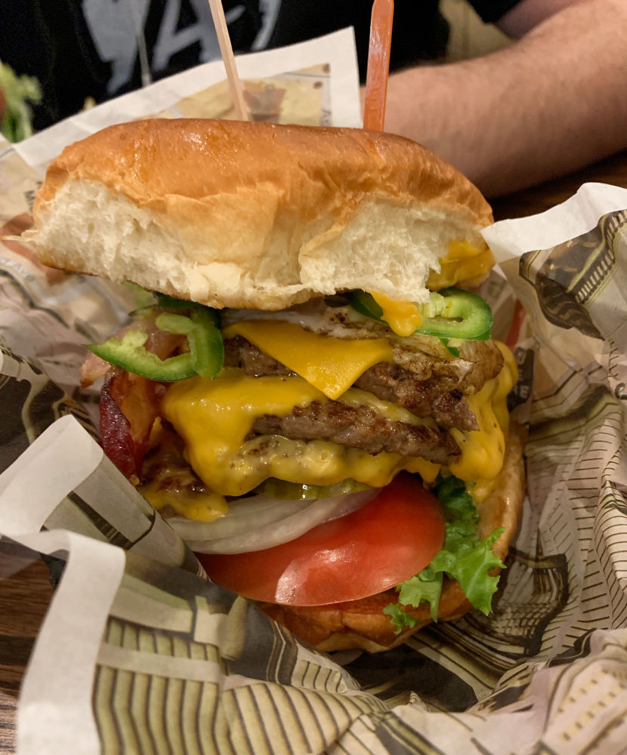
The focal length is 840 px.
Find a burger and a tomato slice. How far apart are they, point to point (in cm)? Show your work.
Burger: pixel (301, 365), depth: about 20.7 cm
Tomato slice: pixel (341, 552), depth: about 21.9 cm
Gap across the image: about 5.0 cm
Depth gap = 21.9 - 20.7 = 1.2 cm
Total distance = sqrt(gap across the image^2 + depth gap^2) = sqrt(5.0^2 + 1.2^2) = 5.1 cm
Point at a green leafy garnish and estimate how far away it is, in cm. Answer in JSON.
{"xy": [452, 559], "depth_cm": 22.1}
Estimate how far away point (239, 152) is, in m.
0.182
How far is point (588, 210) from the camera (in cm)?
20.8
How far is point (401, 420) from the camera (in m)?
0.214
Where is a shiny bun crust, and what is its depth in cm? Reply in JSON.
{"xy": [252, 209], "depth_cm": 17.9}
